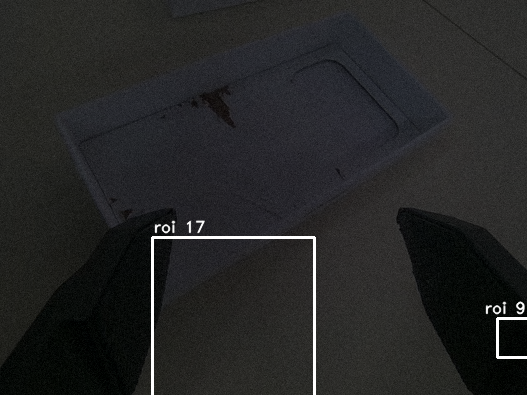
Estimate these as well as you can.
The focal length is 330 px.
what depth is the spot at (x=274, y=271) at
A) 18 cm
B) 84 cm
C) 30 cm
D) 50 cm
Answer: A
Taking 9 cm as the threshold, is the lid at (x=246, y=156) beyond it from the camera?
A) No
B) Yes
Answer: B
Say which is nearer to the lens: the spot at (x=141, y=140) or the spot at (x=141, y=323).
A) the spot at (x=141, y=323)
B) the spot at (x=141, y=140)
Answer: A
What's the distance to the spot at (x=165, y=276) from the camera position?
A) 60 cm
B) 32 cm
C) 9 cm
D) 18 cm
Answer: C
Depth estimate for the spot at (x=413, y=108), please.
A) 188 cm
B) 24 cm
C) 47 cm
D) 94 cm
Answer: B
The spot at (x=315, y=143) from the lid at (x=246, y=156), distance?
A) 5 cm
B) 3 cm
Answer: A
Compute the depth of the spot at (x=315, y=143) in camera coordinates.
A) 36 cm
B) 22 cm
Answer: B
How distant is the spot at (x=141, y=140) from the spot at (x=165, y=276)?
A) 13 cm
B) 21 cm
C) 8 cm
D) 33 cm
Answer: A
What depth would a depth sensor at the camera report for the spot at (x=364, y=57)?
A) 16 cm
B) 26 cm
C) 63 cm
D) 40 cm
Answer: B
